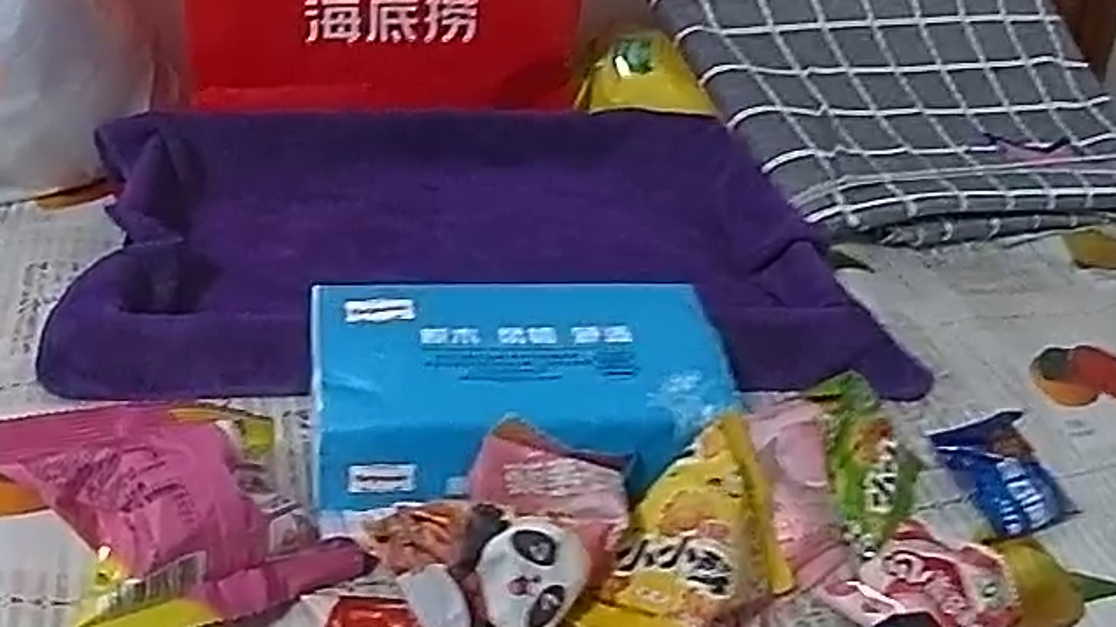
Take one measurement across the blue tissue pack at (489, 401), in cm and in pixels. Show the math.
Physical size ≈ 15.1 cm
Edges: (312, 401), (740, 401)
Size in pixels = 740 − 312 = 428 px
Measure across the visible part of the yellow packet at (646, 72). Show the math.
Physical size ≈ 7.1 cm
Edges: (581, 70), (695, 74)
Size in pixels = √((695 − 581)² + (74 − 70)²) = 114 px
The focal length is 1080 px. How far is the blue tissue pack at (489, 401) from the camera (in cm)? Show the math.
Depth = focal length × physical size ÷ size in pixels = 1080 × 15.1 ÷ 428 = 38.1 cm
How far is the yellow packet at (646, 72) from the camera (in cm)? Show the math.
Depth = focal length × physical size ÷ size in pixels = 1080 × 7.1 ÷ 114 = 67.3 cm
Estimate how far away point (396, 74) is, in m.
0.60
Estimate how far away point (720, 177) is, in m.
0.58
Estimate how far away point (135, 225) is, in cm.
48.9
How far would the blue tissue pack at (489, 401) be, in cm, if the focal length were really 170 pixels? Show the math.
Depth = focal length × physical size ÷ size in pixels = 170 × 15.1 ÷ 428 = 6.0 cm
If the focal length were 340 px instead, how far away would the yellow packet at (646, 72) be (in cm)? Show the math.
Depth = focal length × physical size ÷ size in pixels = 340 × 7.1 ÷ 114 = 21.2 cm
